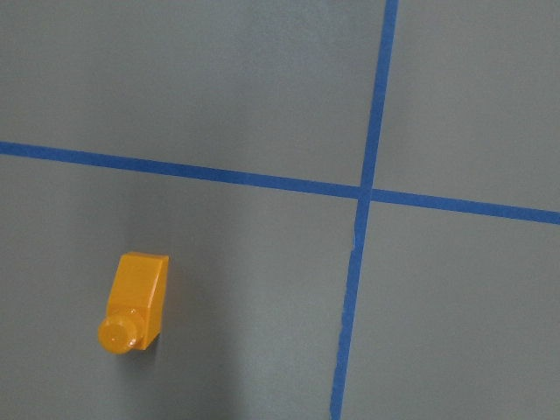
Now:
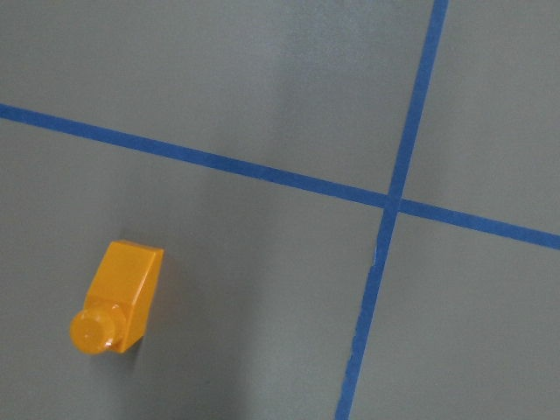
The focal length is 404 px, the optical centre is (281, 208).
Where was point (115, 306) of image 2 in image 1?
[133, 311]
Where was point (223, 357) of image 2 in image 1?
[231, 343]
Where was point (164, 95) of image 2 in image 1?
[152, 119]
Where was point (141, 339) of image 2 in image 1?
[158, 336]
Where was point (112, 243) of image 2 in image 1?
[123, 256]
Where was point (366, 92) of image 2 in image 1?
[332, 97]
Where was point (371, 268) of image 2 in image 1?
[352, 252]
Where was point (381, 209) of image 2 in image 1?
[356, 200]
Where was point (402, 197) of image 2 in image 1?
[373, 187]
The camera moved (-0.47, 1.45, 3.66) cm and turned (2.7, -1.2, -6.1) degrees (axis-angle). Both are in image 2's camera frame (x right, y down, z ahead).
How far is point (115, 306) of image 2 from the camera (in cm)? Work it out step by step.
Match in image 1: (133, 311)
Lens distortion: small
With the camera's turn undone = (133, 311) rotated by (-2.7, 1.2, 6.1) degrees = (130, 315)
Disparity in x = 130 - 115 = 15 px
Pixels from centre = 130 - 281 = -151 px
Depth = (focal length · move right - pixels from centre · move ahead) / disparity = (404 · (-0.47) - (-151) · 3.66) / 15 = (-189.88 - (-552.66)) / 15 = 362.78 / 15 = 24.2 cm
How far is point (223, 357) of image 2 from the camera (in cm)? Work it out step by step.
Match in image 1: (231, 343)
Lens distortion: small
With the camera's turn undone = (231, 343) rotated by (-2.7, 1.2, 6.1) degrees = (224, 358)
Disparity in x = 224 - 223 = 1 px, too small to triangulate
Depth ≈ 28.2 cm
